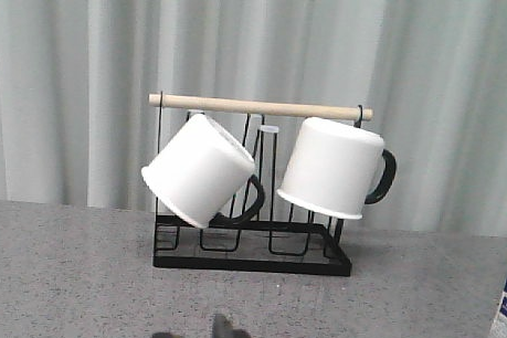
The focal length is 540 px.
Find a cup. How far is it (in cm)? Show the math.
Location: (334, 160)
Opposite edges: (325, 214), (354, 127)
Size in pixels = √((354 − 325)² + (214 − 127)²) = 92 px
Actual size ≈ 8.9 cm
Distance from the camera = focal length × actual size ÷ size in pixels = 540 × 8.9 ÷ 92 = 52.2 cm
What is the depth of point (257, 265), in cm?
61.7
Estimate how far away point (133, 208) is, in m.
0.789
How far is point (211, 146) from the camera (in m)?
0.528
